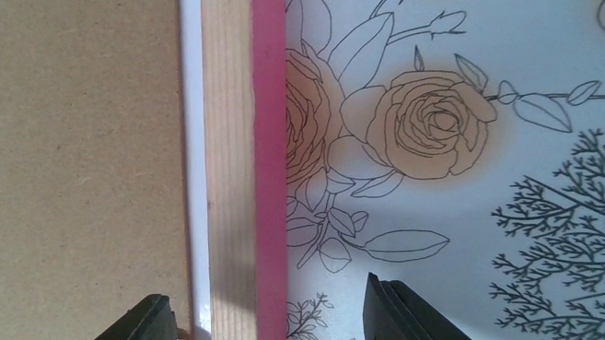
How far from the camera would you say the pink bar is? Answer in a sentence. From the viewpoint of this photo, the pink bar is 9.8 cm away.
